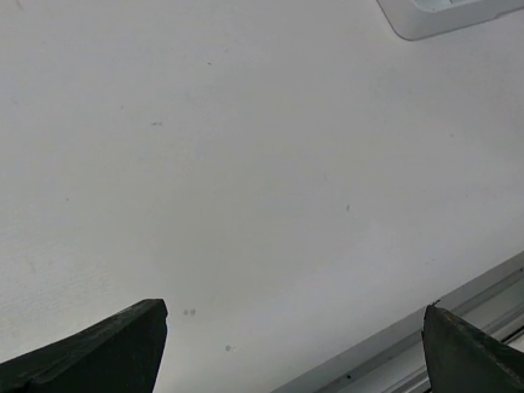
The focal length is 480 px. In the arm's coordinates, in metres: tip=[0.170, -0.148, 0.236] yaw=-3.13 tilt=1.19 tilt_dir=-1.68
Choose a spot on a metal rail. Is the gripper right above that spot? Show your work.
Metal rail: pixel (408, 371)
Going straight down, the gripper lands at: (215, 364)
Gap right in the picture ≈ 0.166 m
Gap up in the picture ≈ 0.000 m
Picture right, in the arm's axes = (cos(yaw), sin(yaw)) = (cos(-3.13), sin(-3.13)) = (-1.000, -0.012)
Picture up, in the arm's axes = (-sin(yaw), cos(yaw)) = (0.012, -1.000)
Move = gap right × picture right + gap up × picture up = 0.166 × (-1.000, -0.012) + 0.000 × (0.012, -1.000) = (-0.166, -0.002) m
New position = tip + move = (0.170, -0.148) + (-0.166, -0.002) = (0.004, -0.150) m
Length of the move = √((-0.166)² + (-0.002)²) = 0.166 m
Lined up (within 0.02 m)? 0.166 ≥ 0.02, so no
